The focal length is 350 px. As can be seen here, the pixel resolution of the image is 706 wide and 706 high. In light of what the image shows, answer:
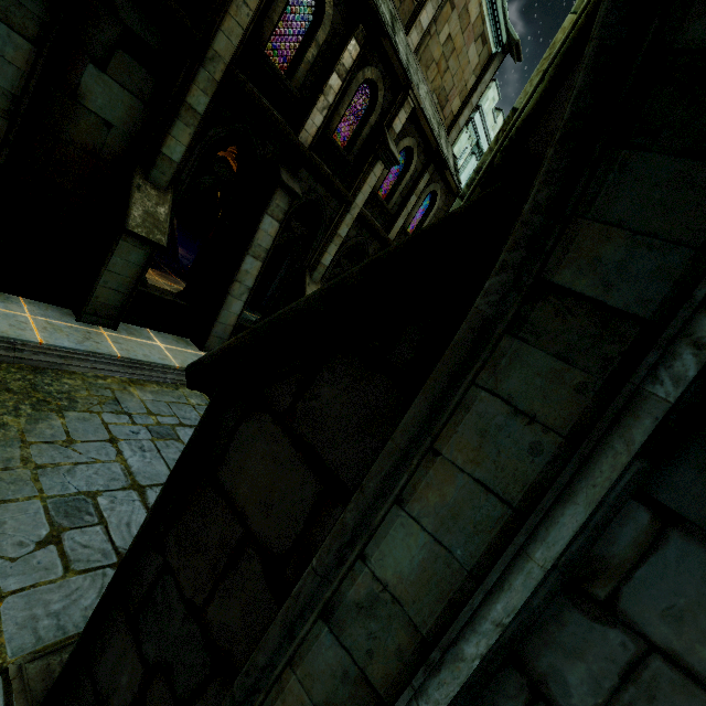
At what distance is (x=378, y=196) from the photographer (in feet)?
37.8

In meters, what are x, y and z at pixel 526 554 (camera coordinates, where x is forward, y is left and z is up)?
(0.88, -0.43, -0.50)

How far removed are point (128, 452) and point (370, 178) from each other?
9347mm

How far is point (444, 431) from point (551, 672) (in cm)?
85

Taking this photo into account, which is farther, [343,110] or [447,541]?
[343,110]

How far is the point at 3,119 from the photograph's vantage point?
4910mm

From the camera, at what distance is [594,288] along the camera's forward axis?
89cm

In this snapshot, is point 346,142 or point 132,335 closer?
point 132,335

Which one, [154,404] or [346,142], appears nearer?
[154,404]

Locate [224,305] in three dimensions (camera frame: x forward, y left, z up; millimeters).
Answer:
(8688, 3163, 1181)

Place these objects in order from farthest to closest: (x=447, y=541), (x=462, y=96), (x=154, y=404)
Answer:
(x=462, y=96) > (x=154, y=404) > (x=447, y=541)

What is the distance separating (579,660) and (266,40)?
988cm

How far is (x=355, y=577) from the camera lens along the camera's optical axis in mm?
1116

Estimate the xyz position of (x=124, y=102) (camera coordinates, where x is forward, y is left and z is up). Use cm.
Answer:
(606, 393, 431)

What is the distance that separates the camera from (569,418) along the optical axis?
90 centimetres

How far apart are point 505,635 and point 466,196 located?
1611mm

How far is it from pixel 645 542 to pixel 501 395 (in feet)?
2.13

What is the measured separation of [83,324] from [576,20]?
312 inches

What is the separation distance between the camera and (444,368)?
1.08 meters

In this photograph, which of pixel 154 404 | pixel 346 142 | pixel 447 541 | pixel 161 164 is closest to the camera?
pixel 447 541

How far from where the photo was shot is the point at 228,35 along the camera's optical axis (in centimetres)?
639

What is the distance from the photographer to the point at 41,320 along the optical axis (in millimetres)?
5922

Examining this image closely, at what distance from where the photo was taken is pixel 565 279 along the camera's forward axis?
0.93 metres
